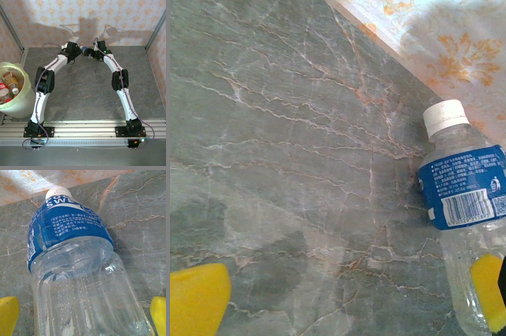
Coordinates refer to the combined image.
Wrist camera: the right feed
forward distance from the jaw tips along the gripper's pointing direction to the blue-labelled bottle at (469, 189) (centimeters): 9
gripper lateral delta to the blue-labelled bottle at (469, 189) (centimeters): 7 to the right
